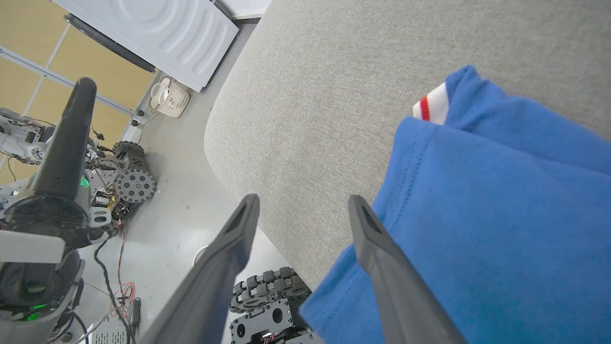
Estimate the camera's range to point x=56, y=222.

17.1 centimetres

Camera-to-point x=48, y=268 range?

17.6 centimetres

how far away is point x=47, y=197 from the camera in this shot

16.8 centimetres

